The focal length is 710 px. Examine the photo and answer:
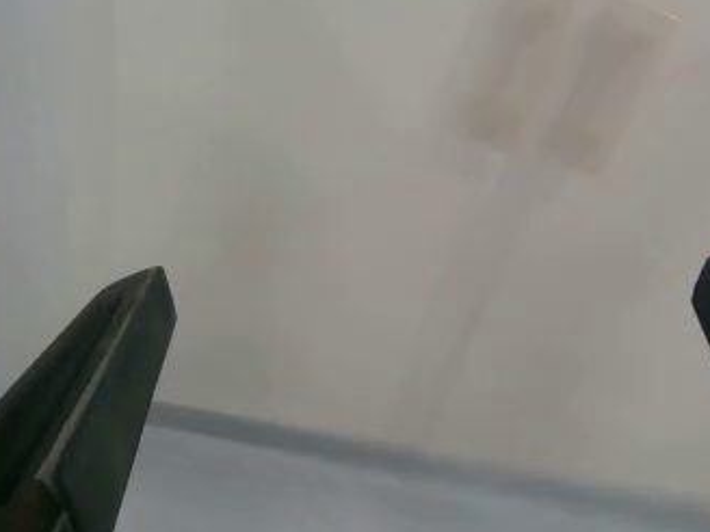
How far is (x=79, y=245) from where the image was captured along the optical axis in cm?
71.5

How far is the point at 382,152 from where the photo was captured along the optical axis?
649 mm

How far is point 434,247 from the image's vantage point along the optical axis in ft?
2.327

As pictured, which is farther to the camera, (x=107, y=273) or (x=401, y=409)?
(x=401, y=409)

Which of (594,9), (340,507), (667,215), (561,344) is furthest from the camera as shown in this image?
(340,507)

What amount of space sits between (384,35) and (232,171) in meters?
0.188

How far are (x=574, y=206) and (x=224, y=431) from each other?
55.4 cm

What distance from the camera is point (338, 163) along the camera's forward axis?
65.6 centimetres

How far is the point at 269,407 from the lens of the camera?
33.32 inches

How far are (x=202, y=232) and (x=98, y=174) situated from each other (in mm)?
108

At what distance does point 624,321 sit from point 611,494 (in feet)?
1.336

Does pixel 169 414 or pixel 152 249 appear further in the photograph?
pixel 169 414

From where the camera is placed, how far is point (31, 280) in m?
0.719

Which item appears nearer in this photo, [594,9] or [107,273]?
[594,9]

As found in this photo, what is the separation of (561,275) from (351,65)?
30.8 centimetres

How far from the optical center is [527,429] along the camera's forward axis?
866mm

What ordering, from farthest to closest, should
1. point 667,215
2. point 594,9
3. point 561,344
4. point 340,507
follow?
point 340,507 > point 561,344 > point 667,215 > point 594,9

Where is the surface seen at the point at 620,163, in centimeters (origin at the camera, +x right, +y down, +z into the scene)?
(24.7, -9.5, 64.8)

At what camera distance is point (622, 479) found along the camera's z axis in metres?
0.923

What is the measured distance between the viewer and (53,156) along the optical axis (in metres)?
0.658

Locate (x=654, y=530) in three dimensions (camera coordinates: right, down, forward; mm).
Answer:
(450, 398, 997)

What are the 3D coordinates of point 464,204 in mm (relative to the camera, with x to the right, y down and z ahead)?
(105, -58, 679)

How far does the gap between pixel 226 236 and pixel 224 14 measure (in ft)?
0.703
